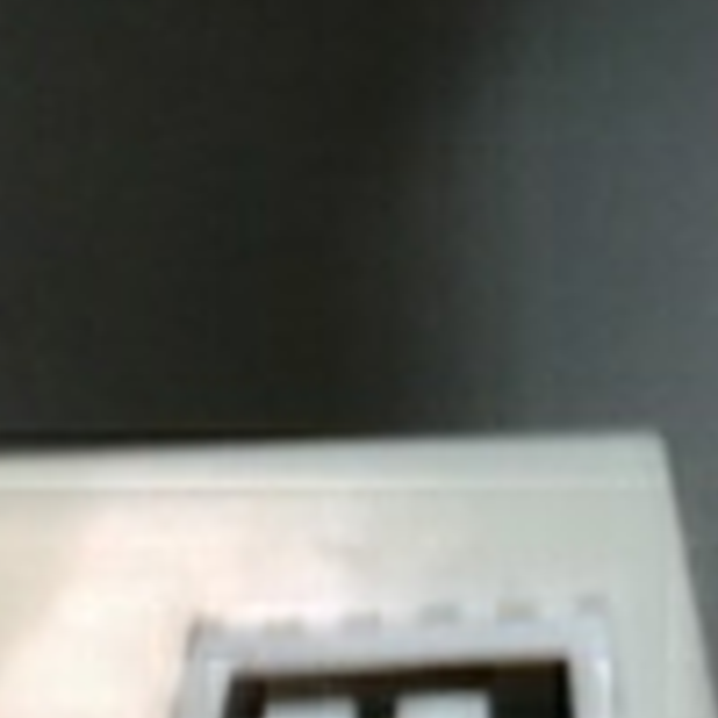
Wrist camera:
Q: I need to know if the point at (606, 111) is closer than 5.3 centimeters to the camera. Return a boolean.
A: false
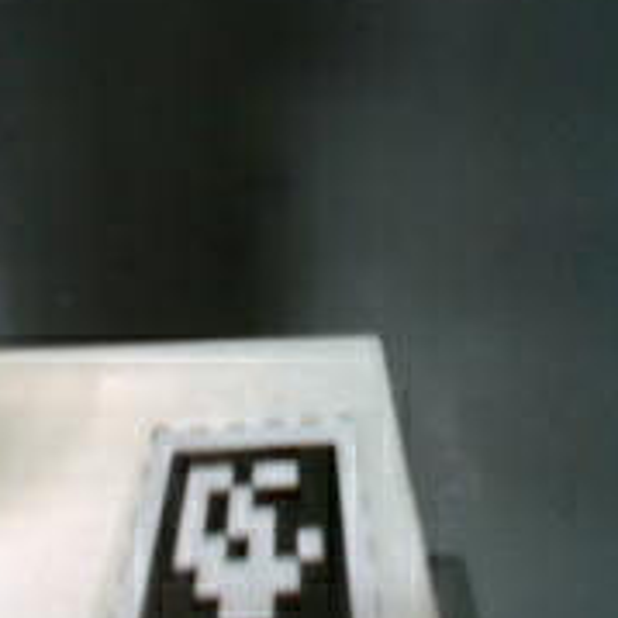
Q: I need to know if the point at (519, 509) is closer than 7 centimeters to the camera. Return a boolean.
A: false
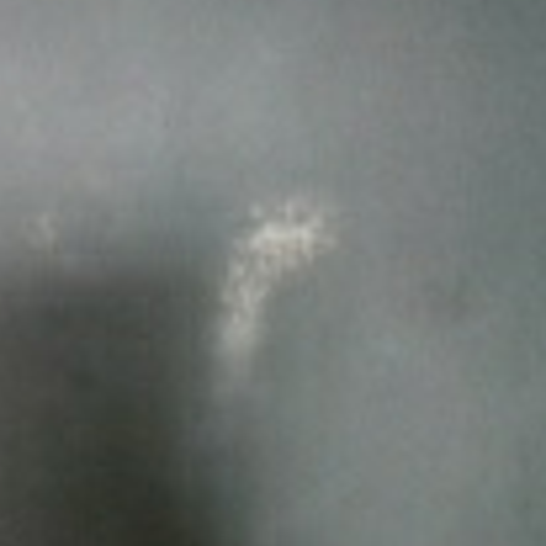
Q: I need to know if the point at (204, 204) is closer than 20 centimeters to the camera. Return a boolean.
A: true
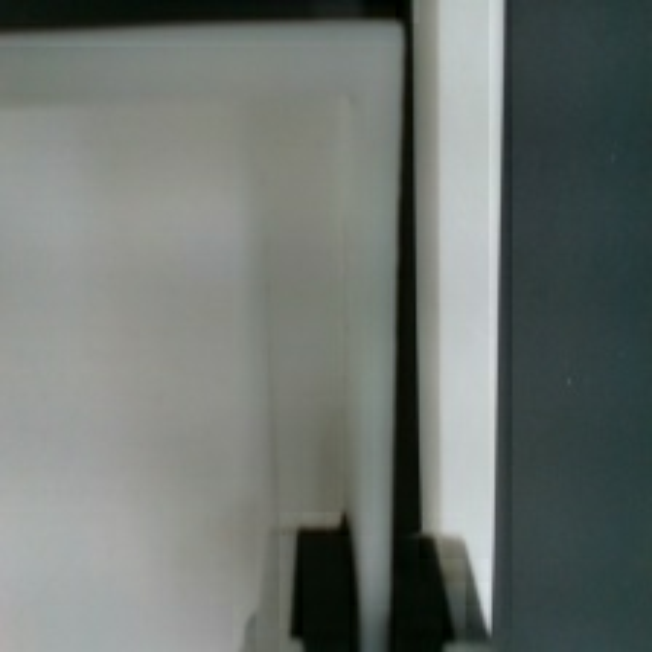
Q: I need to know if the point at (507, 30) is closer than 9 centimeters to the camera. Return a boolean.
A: false
